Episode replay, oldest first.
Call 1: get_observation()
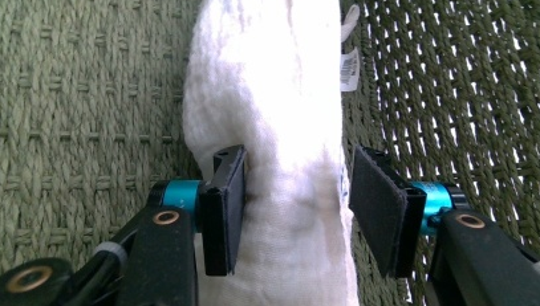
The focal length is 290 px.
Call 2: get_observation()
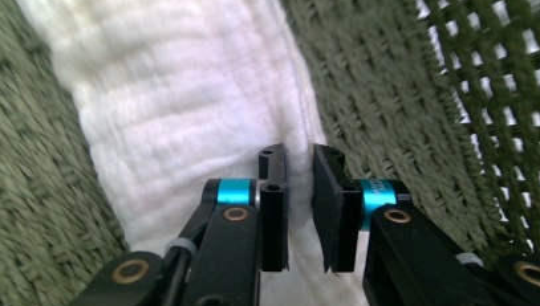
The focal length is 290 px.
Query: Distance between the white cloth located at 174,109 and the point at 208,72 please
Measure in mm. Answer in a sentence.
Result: Measured in 3D, the distance from the white cloth located at 174,109 to the point at 208,72 is 26 mm.
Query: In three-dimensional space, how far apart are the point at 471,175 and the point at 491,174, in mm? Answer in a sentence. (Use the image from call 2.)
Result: From the point at 471,175 to the point at 491,174 it is 9 mm.
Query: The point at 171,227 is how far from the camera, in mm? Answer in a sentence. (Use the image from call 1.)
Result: In camera coordinates, the point at 171,227 has a depth of 65 mm.
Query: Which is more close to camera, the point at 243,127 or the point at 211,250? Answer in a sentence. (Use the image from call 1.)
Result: Weighing the point at 243,127 against the point at 211,250 for camera distance, the nearer is the point at 211,250.
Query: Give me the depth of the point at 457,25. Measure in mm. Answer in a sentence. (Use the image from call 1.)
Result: Measured from the camera, the point at 457,25 is 156 mm away.
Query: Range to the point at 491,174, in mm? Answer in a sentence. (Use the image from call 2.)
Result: The z-distance from the camera to the point at 491,174 is 136 mm.
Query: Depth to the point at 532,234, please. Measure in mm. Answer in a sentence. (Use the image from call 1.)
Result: The point at 532,234 appears at a camera distance of 123 mm.
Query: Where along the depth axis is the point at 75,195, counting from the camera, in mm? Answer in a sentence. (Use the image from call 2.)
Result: The point at 75,195 lies at roughly 99 mm from the camera.
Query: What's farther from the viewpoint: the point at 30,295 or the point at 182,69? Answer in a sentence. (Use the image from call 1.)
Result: Comparing the point at 30,295 with the point at 182,69, the object at greater depth is the point at 182,69.
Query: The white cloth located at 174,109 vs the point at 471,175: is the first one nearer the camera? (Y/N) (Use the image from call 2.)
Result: Y
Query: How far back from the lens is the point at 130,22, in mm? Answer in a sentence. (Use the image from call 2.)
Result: Looking through the camera, the point at 130,22 is about 98 mm away.
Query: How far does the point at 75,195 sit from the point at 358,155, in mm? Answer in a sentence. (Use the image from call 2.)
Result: The point at 358,155 and the point at 75,195 are 109 mm apart.
